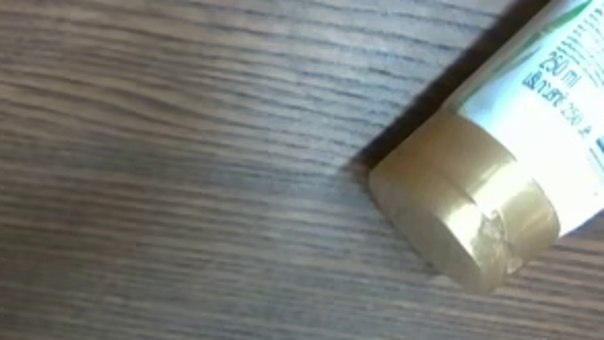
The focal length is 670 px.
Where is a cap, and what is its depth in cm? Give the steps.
Location: (460, 196)
Endpoints: (406, 143), (526, 262)
Apparent span = √((526 - 406)² + (262 - 143)²) = 169 px
Actual span ≈ 4.4 cm
Depth = focal length × actual span / apparent span = 670 × 4.4 / 169 = 17.4 cm
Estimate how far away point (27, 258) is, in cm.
22.4
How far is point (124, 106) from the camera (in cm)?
21.5
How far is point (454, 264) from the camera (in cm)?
18.7
